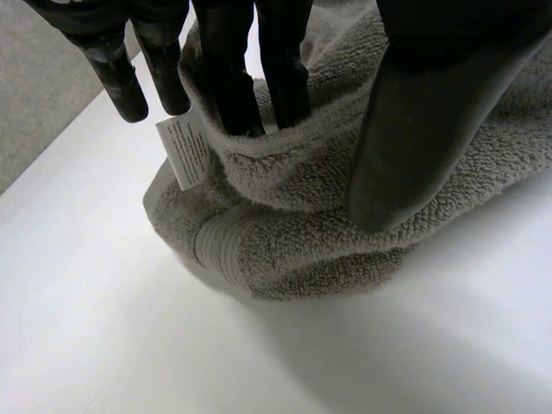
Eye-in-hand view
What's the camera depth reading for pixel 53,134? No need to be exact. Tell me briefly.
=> 62 centimeters or so.
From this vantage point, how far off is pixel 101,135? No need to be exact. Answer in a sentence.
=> Pixel 101,135 sits about 52 centimeters away.
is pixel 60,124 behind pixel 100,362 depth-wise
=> yep
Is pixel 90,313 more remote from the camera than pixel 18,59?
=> nope
